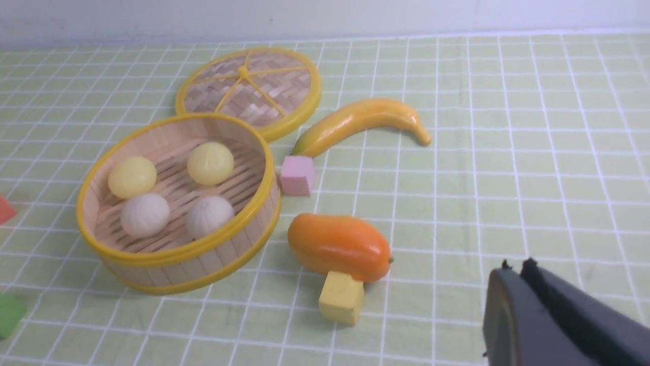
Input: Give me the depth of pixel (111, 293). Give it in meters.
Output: 0.51
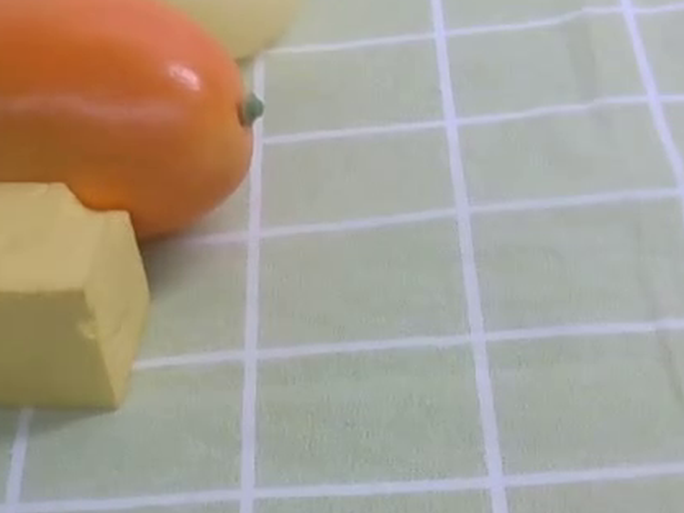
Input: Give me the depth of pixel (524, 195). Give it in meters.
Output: 0.35
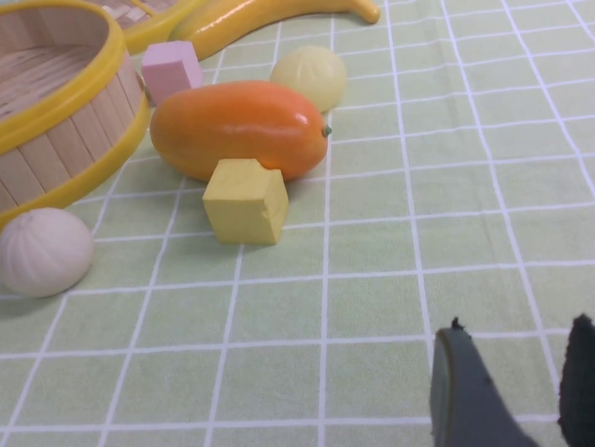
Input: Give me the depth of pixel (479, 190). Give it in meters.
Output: 0.31
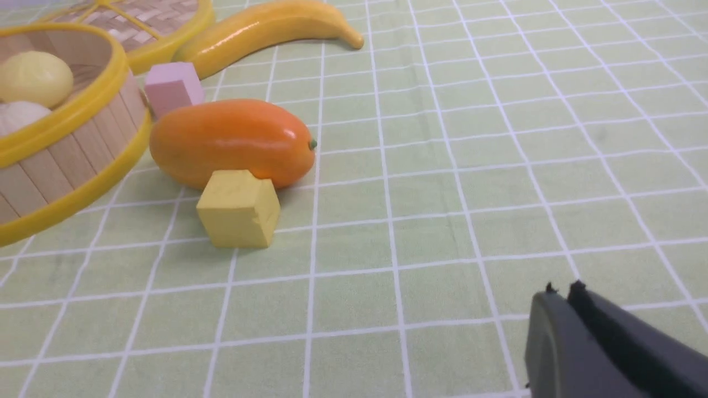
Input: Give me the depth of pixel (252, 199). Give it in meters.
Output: 0.29
